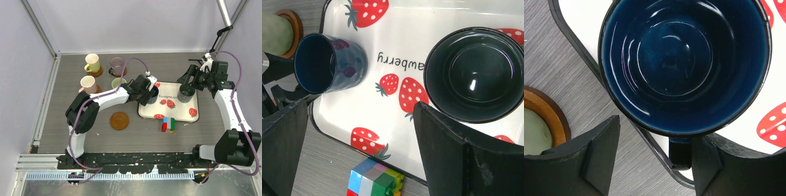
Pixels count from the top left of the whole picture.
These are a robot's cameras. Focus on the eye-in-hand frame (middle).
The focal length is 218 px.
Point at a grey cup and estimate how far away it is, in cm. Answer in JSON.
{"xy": [478, 73], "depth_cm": 26.4}
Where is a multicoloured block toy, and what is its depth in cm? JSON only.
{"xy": [372, 181], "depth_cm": 29.9}
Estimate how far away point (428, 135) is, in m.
0.115
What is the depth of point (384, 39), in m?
0.346
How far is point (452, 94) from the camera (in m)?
0.271
